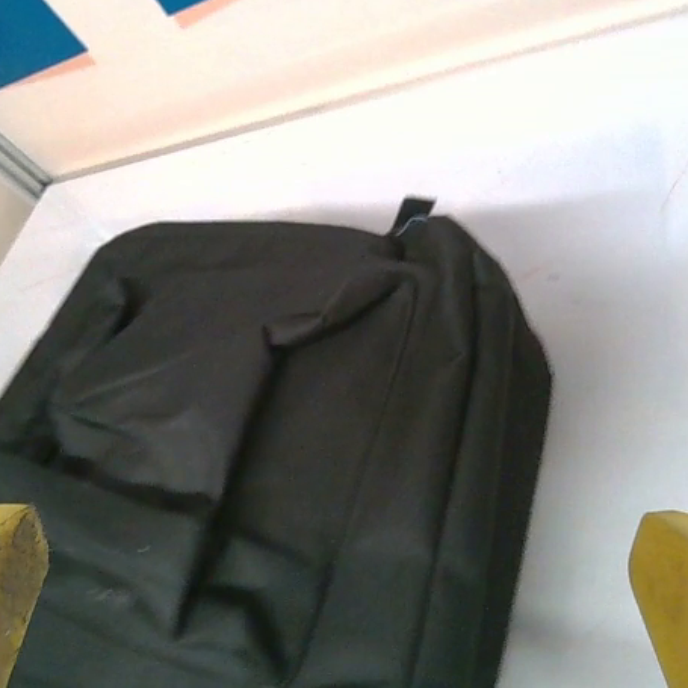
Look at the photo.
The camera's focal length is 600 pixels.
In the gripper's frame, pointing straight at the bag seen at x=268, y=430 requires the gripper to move down.
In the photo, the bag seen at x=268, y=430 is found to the left of the gripper.
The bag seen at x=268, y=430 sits 25.2cm from the camera.
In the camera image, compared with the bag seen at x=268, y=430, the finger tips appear lower.
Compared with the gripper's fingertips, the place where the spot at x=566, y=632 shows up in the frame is lower.
